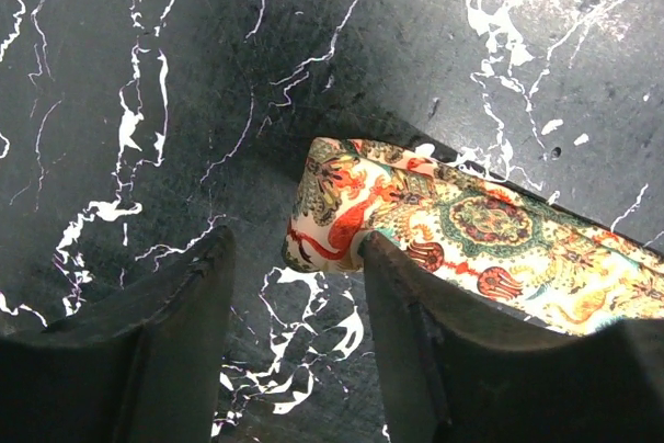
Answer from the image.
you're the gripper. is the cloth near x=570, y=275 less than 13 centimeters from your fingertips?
Yep.

